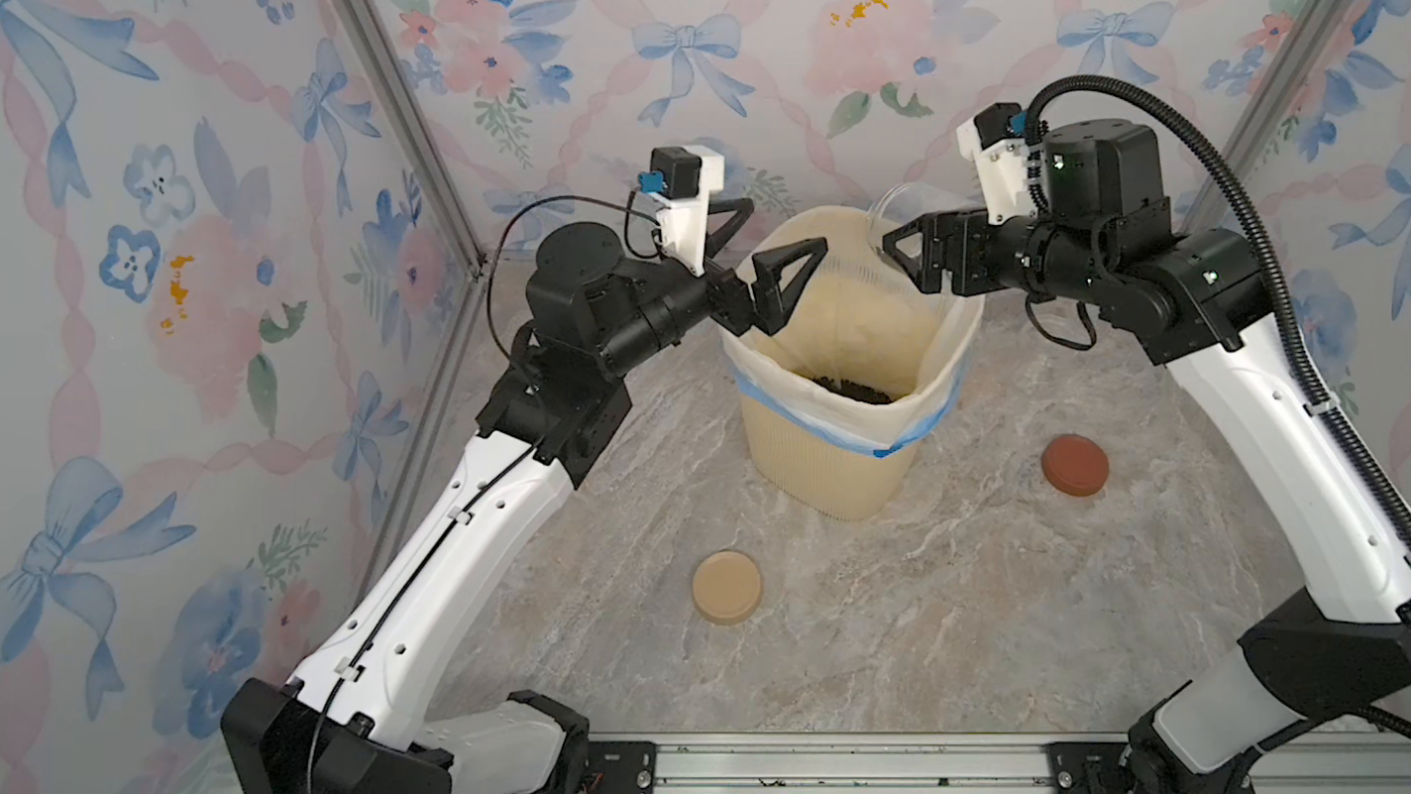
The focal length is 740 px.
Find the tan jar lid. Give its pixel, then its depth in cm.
(728, 588), 87.3 cm
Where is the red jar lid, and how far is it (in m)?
(1078, 466), 0.978 m
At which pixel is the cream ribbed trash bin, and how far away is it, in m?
(835, 481), 0.970 m
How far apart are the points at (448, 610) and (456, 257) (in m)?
0.921
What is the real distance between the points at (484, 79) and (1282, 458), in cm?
101.1
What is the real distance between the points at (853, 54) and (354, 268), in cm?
71.0
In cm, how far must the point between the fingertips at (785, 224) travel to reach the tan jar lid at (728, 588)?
46.4
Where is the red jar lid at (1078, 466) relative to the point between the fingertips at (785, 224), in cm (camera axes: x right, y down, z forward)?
38.8, 26.9, 34.1
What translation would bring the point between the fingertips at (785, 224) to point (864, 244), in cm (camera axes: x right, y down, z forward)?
7.6, 0.9, 6.8
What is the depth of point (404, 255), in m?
1.080
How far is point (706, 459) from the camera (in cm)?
99.8
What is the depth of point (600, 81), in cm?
102.4
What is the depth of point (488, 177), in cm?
114.5
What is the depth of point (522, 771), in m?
0.626
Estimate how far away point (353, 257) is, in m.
0.942
